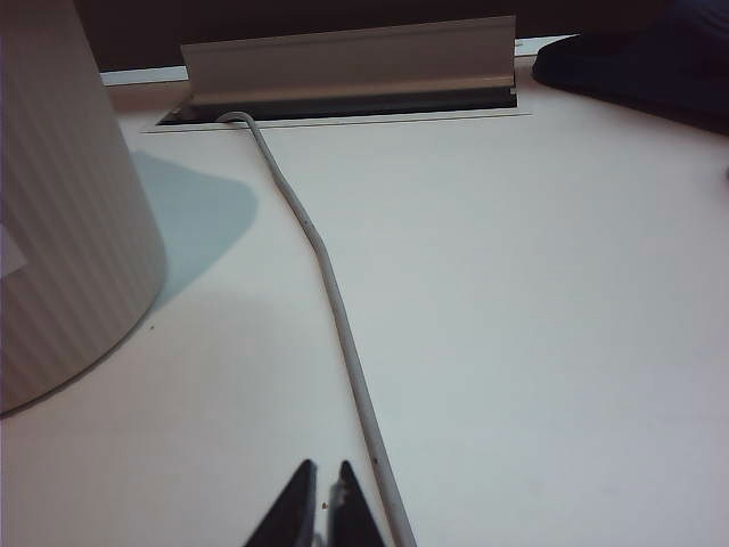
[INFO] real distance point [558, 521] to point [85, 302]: 9.1 inches.
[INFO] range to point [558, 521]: 7.4 inches.
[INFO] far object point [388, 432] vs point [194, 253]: Point [194, 253].
